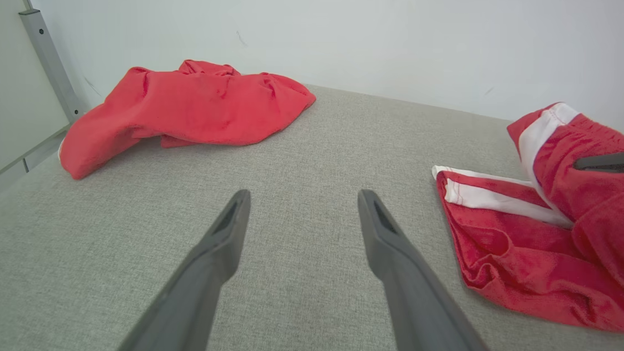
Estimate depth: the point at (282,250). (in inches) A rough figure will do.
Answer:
Approximately 8 inches.
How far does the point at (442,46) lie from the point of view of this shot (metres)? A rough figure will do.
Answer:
It's roughly 0.55 metres from the lens.
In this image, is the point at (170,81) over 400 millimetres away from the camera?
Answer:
Nope.
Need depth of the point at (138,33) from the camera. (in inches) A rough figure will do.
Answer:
Around 24 inches.
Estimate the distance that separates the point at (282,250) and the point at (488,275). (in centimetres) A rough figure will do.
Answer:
Approximately 15 centimetres.
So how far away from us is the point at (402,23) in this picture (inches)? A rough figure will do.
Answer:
Its depth is about 21 inches.
